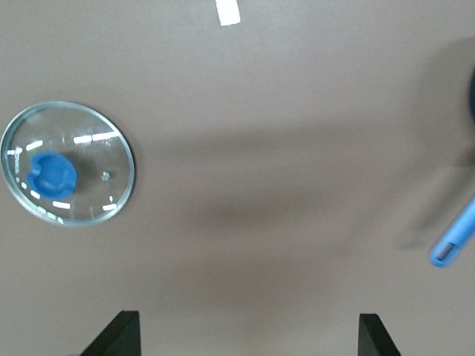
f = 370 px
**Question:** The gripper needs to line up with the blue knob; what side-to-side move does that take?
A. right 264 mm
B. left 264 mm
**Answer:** B

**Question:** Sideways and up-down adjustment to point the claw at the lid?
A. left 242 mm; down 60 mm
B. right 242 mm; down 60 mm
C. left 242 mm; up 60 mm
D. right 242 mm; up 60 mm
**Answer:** C

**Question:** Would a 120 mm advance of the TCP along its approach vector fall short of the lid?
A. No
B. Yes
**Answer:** B

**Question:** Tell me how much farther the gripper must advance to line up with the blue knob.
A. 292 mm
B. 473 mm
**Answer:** A

